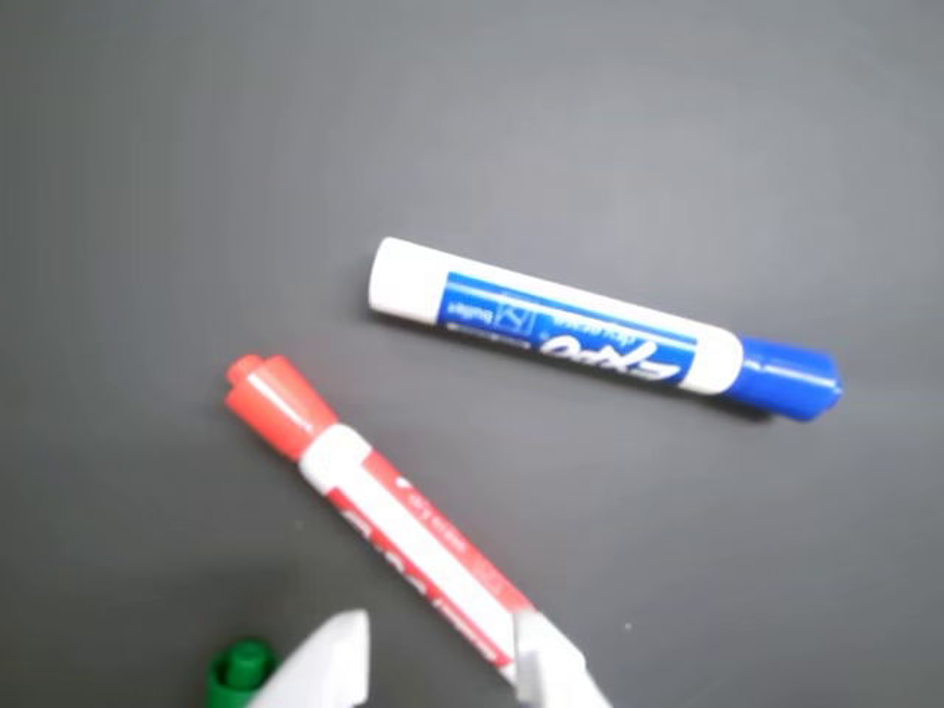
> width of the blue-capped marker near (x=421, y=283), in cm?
1.7 cm
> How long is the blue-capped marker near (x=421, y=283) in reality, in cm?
11.8 cm
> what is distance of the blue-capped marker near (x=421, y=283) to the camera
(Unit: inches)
4.9 in
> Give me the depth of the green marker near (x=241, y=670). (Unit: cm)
13.7 cm
